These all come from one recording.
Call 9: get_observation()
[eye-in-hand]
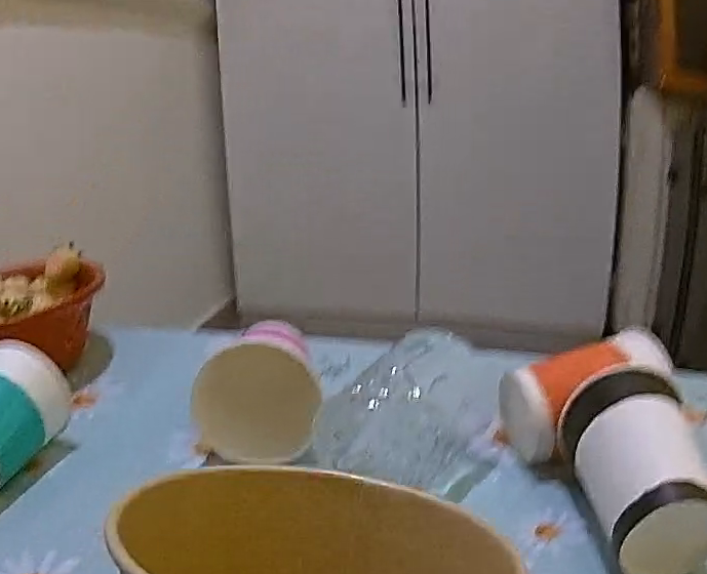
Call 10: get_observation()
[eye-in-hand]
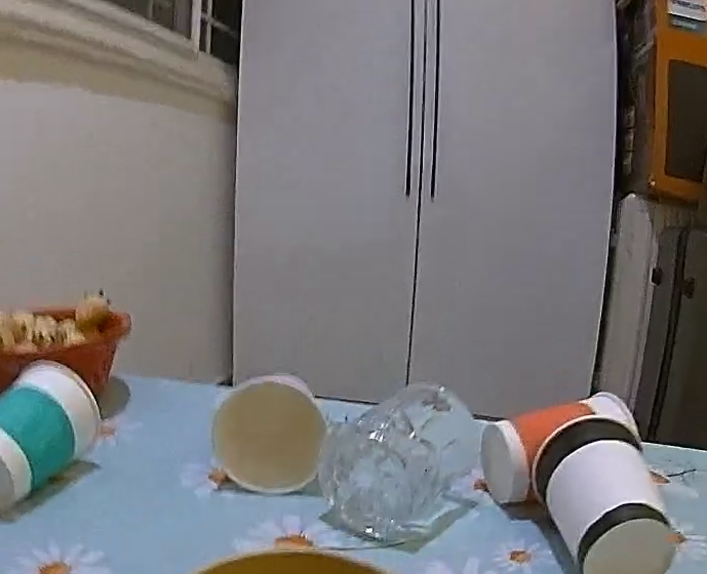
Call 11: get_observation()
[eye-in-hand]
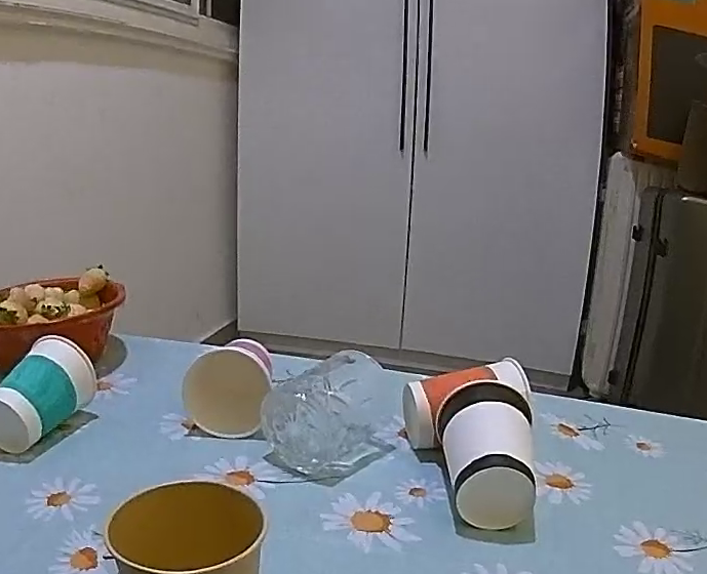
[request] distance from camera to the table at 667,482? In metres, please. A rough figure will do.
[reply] 0.5
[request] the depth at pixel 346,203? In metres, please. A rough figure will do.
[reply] 1.8
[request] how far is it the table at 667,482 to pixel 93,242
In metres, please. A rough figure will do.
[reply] 1.1
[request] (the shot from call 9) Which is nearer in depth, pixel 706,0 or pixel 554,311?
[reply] pixel 706,0
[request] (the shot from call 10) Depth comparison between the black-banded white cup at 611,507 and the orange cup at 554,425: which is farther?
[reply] orange cup
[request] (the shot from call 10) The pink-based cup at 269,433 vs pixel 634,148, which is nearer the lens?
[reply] pink-based cup at 269,433
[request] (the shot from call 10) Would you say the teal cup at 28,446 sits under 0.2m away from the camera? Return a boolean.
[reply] false
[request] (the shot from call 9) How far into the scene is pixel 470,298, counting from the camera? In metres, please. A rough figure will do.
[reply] 1.7
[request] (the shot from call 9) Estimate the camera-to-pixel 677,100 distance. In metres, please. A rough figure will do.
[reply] 1.2
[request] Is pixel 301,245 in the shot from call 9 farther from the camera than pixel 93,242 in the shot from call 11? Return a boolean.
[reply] true
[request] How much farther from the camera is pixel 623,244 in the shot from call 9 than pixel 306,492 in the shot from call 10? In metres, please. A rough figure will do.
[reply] 1.1
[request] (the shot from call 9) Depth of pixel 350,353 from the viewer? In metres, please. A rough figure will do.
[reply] 0.5
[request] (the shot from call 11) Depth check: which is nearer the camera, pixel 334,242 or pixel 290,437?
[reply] pixel 290,437
